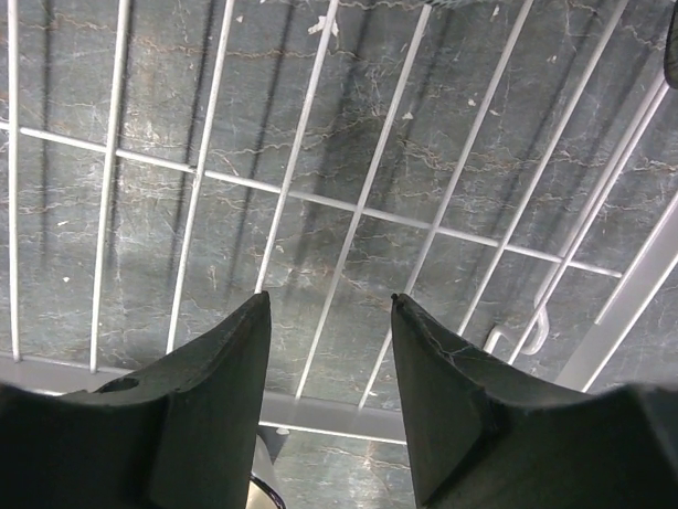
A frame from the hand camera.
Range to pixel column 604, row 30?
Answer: The camera is 167 mm from pixel column 604, row 30.
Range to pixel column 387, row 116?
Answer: The camera is 174 mm from pixel column 387, row 116.
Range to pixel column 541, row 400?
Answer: The camera is 62 mm from pixel column 541, row 400.
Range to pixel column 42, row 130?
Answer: The camera is 165 mm from pixel column 42, row 130.
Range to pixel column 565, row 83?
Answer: The camera is 174 mm from pixel column 565, row 83.
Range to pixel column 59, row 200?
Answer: The camera is 176 mm from pixel column 59, row 200.
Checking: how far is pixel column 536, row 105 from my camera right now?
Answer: It's about 177 mm away.
